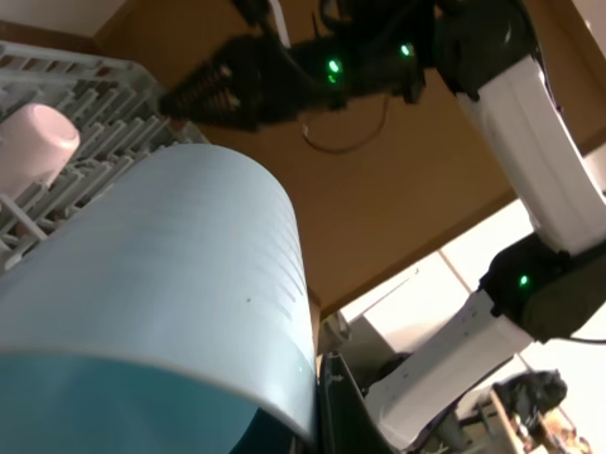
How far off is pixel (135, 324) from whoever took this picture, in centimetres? 6.3 centimetres
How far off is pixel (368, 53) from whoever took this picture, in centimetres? 32.4 centimetres
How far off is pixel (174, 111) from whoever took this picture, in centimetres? 30.9 centimetres
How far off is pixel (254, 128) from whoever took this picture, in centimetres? 31.1 centimetres
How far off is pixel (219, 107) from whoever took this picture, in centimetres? 30.6 centimetres
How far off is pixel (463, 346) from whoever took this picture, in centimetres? 41.4 centimetres
